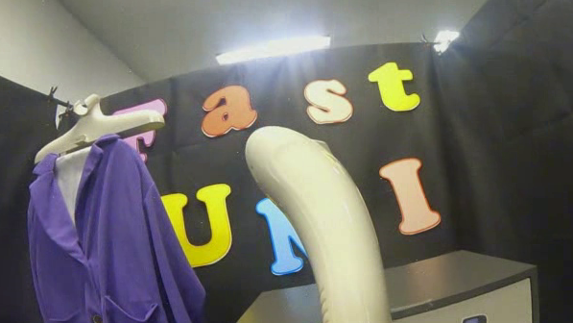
**Question:** What's the camera's distance to the purple jacket at (112, 277) (millimeters)? No need to be exact.
**Answer:** ~463mm

**Question:** The grey cabinet at (454, 306) or the surface at (422, 225): which one is farther away from the camera?
**Answer:** the surface at (422, 225)

**Question:** How far is the purple jacket at (112, 277) located from the grey cabinet at (454, 306) (millimeters)? No need to be exact.
**Answer:** ~568mm

**Question:** What's the distance between the surface at (508, 195) and the surface at (437, 62) (millimeters)? No need to be exact.
**Answer:** ~757mm

**Question:** Quick sanity check: the surface at (534, 43) more than 300mm out from the camera? Yes or no?
**Answer:** yes

**Question:** The surface at (489, 208) and the surface at (413, 48): distance (millimeters)? No need to be exact.
**Answer:** ~925mm

**Question:** Depth to the surface at (489, 208), please. Report lengths in millimeters. No need to be exact.
**Answer:** ~891mm

